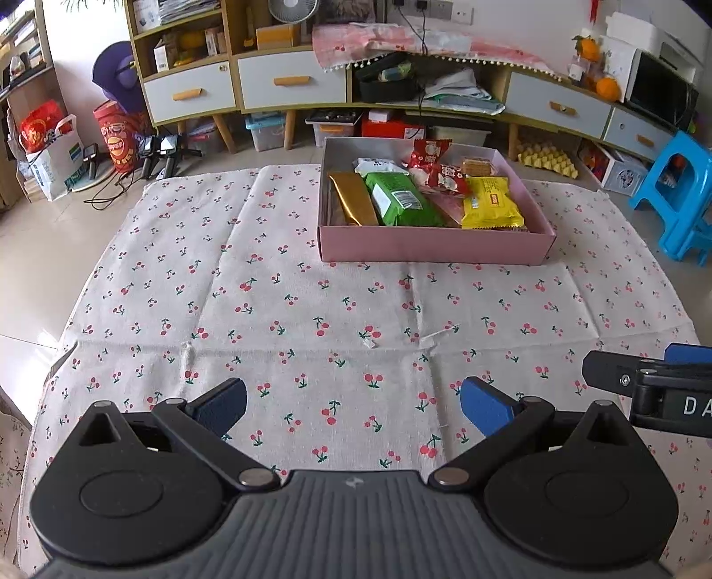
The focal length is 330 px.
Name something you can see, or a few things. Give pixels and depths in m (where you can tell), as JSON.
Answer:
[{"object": "yellow pack", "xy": [489, 203], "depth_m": 0.311}, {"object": "gold bar", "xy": [353, 199], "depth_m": 0.332}, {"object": "blue plastic stool", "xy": [676, 196]}, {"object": "cherry-print cloth", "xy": [285, 311], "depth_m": 0.291}, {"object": "pink box", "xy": [434, 246], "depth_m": 0.311}, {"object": "green pack", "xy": [400, 200], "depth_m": 0.313}]

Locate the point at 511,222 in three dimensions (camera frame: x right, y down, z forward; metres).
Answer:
(0.162, -0.082, 0.304)

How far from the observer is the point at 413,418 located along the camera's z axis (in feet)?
0.758

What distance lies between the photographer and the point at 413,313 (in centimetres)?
29.0

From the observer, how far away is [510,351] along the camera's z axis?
0.268 metres

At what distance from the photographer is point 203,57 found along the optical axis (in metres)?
0.886

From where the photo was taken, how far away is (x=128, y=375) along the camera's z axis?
0.248m

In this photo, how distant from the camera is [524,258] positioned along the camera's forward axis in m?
0.325

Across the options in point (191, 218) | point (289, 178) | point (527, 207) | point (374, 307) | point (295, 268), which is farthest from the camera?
point (289, 178)

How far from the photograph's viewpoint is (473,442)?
219mm

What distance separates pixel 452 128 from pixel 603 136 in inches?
26.04

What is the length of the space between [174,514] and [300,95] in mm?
1181

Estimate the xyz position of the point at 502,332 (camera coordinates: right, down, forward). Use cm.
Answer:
(13.7, 2.8, 28.0)

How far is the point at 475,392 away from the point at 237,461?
9.4 cm

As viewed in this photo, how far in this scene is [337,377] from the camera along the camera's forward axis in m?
0.253

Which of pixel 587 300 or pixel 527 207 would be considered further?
pixel 527 207

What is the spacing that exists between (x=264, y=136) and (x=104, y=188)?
784 mm

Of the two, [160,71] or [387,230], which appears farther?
[160,71]
